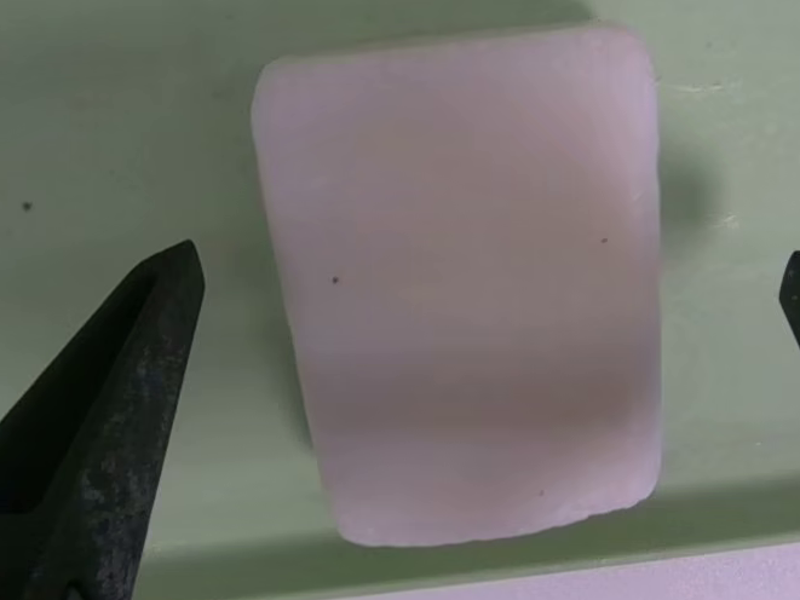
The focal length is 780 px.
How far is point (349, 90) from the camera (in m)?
0.110
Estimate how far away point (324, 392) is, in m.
0.125
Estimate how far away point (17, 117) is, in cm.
13.6
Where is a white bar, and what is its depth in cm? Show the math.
Position in the image: (462, 284)
Opposite edges: (445, 39), (509, 537)
Span in the image = sqrt((509 - 445)**2 + (537 - 39)**2) = 502 px
Real span ~ 8.3 cm
Distance = focal length * real span / span in the image = 780 * 8.3 / 502 = 12.9 cm
